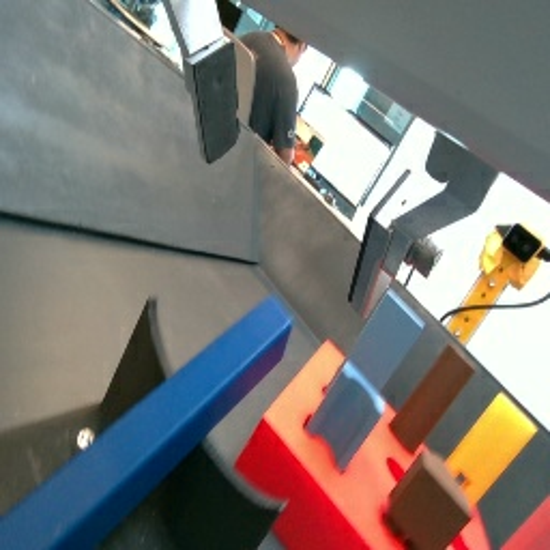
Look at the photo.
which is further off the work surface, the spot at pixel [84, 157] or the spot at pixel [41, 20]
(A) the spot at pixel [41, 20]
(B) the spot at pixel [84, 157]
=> (A) the spot at pixel [41, 20]
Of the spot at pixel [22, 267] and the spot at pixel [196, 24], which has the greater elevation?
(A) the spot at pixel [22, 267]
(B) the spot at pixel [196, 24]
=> (B) the spot at pixel [196, 24]
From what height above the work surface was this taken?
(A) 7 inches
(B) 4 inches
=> (A) 7 inches
